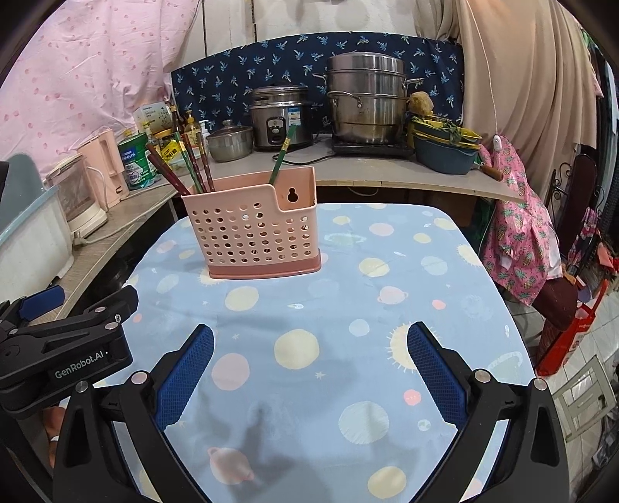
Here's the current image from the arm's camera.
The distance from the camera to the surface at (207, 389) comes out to 22 centimetres.
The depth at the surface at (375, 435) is 18 centimetres.
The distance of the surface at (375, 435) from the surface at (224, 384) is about 17 centimetres.
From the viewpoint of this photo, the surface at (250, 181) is 33 centimetres away.
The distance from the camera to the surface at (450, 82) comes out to 69 centimetres.
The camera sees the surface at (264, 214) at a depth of 30 centimetres.
